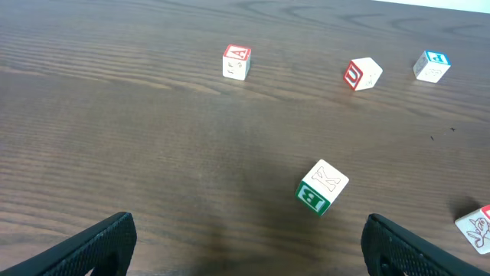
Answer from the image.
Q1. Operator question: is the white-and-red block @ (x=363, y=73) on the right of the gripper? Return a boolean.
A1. true

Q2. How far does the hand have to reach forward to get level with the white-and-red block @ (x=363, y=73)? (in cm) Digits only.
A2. 24.3

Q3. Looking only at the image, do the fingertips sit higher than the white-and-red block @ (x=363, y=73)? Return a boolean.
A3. false

